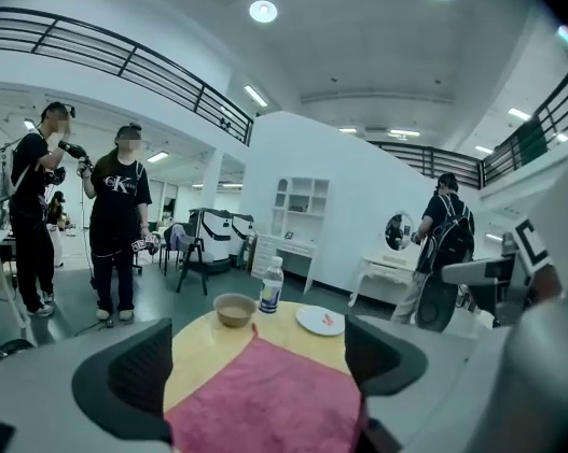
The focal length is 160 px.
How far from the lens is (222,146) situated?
2928 mm

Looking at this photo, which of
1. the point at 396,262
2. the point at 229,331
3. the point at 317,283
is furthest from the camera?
the point at 317,283

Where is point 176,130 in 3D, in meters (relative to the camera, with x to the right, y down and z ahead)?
(-1.689, -1.621, 2.123)

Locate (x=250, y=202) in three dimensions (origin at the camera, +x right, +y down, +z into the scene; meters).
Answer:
(-0.677, -0.495, 3.285)

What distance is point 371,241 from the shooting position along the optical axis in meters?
2.433

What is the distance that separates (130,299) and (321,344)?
155.3 cm

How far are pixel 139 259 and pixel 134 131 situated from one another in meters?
2.250

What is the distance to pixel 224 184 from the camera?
4662 millimetres

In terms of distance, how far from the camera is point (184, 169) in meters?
4.076

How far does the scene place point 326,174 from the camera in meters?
2.729

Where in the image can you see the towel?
[274,412]

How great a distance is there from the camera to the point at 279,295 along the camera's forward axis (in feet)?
1.446

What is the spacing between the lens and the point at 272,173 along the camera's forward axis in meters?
3.114

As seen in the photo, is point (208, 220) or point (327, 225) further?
point (327, 225)

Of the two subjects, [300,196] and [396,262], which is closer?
[396,262]

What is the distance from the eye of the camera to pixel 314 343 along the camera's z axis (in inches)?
13.29

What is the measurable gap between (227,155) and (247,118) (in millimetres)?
1214

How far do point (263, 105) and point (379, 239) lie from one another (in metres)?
4.607
